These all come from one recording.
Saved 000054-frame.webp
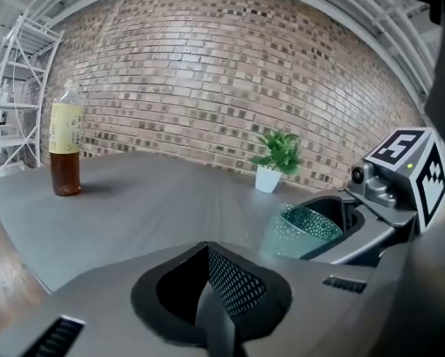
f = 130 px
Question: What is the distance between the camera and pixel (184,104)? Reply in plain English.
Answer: Pixel (184,104) has a depth from the camera of 71.0 cm.

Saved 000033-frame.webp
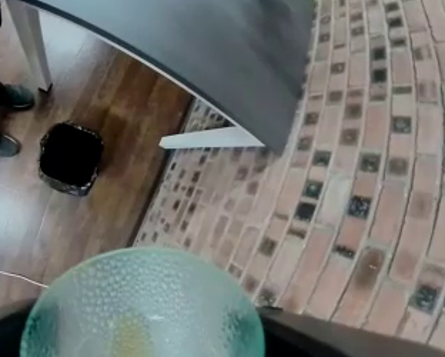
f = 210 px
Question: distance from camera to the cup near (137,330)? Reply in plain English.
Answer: The scene depth at the cup near (137,330) is 8.8 cm.

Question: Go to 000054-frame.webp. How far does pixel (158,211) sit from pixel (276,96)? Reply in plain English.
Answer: The distance separating pixel (276,96) and pixel (158,211) is roughly 87.4 cm.

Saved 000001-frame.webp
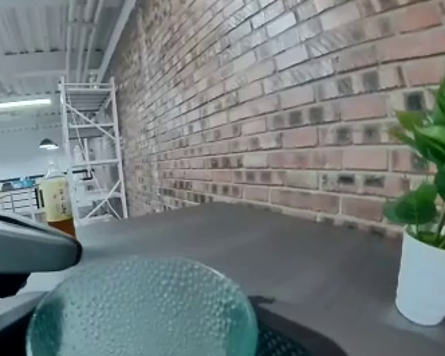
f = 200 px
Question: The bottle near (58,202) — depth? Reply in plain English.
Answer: Along the camera's viewing axis, the bottle near (58,202) is 31.7 cm out.

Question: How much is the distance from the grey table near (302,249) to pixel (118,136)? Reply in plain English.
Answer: The real-world distance between the grey table near (302,249) and pixel (118,136) is approximately 212.5 cm.

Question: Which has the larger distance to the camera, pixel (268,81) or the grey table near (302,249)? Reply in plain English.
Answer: In this photo, of pixel (268,81) and the grey table near (302,249), the more distant one is pixel (268,81).

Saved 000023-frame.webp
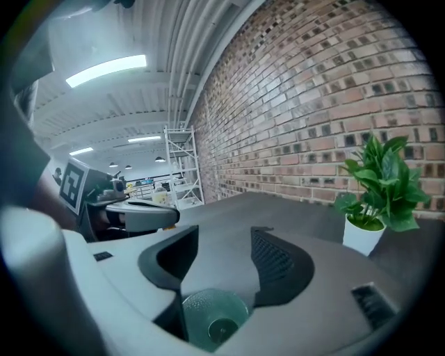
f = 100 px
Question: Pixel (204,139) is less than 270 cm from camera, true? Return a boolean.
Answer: true

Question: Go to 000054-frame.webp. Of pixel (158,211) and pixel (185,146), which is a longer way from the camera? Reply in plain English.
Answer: Between pixel (158,211) and pixel (185,146), the object deeper in the scene is pixel (185,146).

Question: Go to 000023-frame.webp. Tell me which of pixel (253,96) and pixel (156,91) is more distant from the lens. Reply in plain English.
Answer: Between pixel (253,96) and pixel (156,91), the object deeper in the scene is pixel (156,91).

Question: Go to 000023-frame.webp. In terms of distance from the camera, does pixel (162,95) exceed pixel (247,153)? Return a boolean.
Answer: true

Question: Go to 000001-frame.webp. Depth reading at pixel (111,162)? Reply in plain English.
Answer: The range from the camera to pixel (111,162) is 198.1 cm.

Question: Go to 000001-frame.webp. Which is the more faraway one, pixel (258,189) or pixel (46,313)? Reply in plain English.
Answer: Between pixel (258,189) and pixel (46,313), the more distant from the lens is pixel (258,189).

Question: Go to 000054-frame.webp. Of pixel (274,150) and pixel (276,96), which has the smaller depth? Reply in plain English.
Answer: Of pixel (274,150) and pixel (276,96), nearest the camera position is pixel (274,150).

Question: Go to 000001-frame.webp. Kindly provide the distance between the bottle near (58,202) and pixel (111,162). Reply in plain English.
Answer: The distance separating the bottle near (58,202) and pixel (111,162) is roughly 188.8 cm.

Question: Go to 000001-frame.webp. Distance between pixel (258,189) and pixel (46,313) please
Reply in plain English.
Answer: Taking depth into account, pixel (258,189) and pixel (46,313) are 74.9 cm apart.

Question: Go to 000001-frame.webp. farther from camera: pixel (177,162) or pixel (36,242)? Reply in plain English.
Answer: Ranking pixel (177,162) and pixel (36,242) by depth, the farther comes out as pixel (177,162).

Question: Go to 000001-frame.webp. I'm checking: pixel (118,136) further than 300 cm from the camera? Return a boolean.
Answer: false

